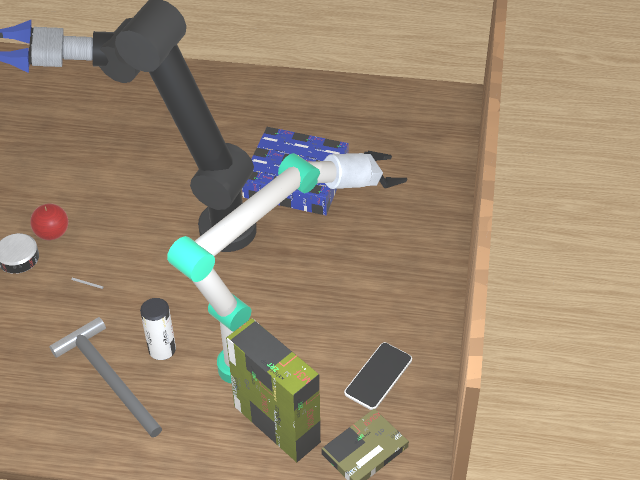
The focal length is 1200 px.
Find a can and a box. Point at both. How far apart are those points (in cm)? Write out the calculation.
Can: at (158, 328), depth ≈ 221.9 cm
Box: at (275, 389), depth ≈ 202.8 cm
Gap across the image ≈ 24.1 cm
Depth gap = 221.9 - 202.8 = 19.1 cm
Distance = sqrt(gap across the image^2 + depth gap^2) = sqrt(24.1^2 + 19.1^2) = 30.8 cm
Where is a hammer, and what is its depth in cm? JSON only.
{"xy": [105, 371], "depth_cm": 225.4}
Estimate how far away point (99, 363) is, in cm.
226.6
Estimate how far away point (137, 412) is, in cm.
219.5
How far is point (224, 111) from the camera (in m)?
2.754
